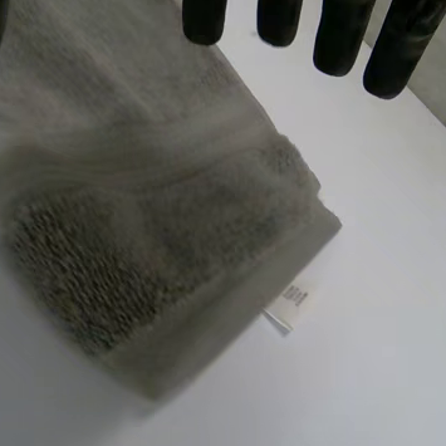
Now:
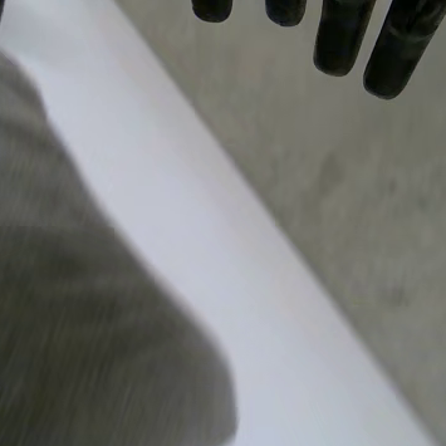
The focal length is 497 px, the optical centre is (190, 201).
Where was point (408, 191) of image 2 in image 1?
out of view
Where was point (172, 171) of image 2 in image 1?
out of view
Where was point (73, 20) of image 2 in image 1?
out of view
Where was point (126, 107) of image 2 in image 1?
out of view
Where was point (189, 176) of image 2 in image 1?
out of view
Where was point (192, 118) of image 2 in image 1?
out of view
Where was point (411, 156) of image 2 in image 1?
out of view
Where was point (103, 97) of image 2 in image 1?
out of view
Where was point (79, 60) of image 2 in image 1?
out of view
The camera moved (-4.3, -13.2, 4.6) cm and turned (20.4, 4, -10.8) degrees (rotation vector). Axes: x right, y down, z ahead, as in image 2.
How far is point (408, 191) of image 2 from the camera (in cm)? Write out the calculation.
In image 1: out of view, so can't triangulate
Depth by eye ≈ 62.3 cm
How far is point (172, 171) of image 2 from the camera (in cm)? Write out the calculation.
In image 1: out of view, so can't triangulate
Depth by eye ≈ 53.5 cm
